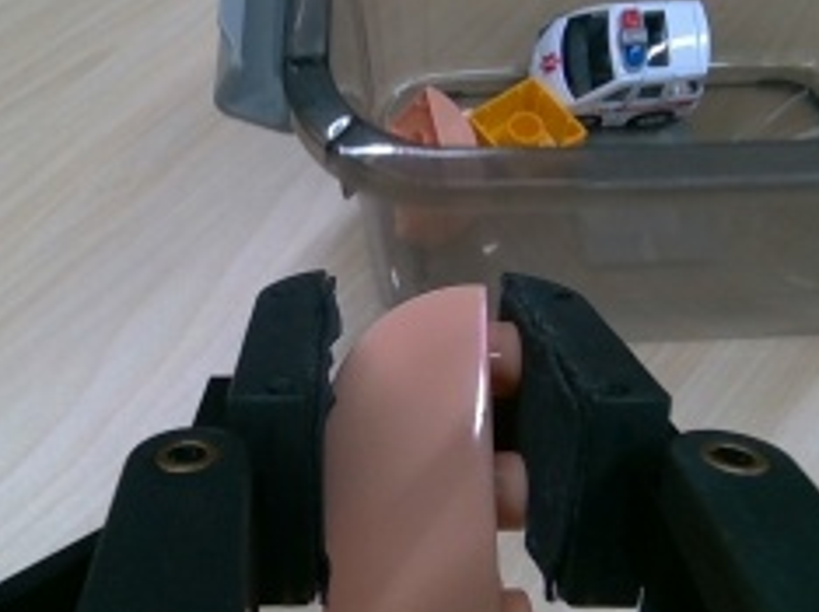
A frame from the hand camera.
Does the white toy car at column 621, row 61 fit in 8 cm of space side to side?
yep
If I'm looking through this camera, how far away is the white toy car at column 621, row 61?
27.4 cm
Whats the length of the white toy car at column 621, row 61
6.3 cm
